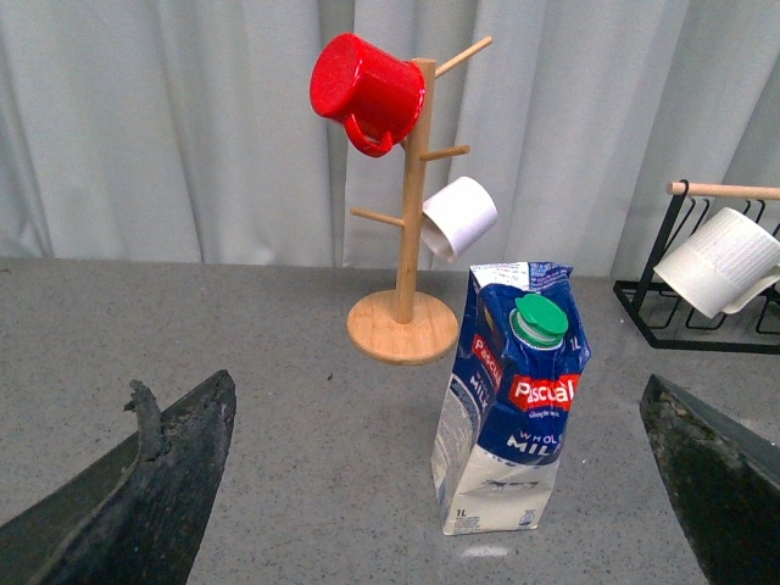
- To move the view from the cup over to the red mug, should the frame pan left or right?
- left
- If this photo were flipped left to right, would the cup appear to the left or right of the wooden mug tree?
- left
